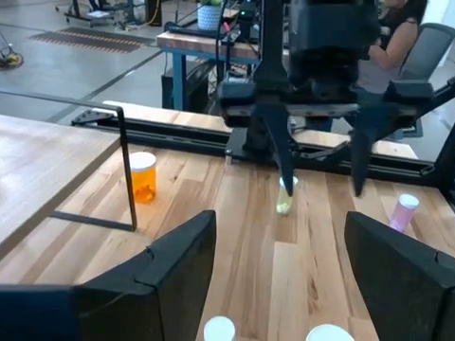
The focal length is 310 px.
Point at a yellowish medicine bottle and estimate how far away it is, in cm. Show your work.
Location: (141, 159)
Opposite edges: (143, 152), (143, 203)
Size in pixels = 203 − 152 = 51 px
Actual size ≈ 7.8 cm
Distance = focal length × actual size / size in pixels = 310 × 7.8 / 51 = 47.4 cm
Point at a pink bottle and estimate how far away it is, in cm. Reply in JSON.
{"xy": [407, 204], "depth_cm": 43.8}
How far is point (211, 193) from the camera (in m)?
0.51
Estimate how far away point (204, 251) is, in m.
0.09
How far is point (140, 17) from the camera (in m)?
5.19
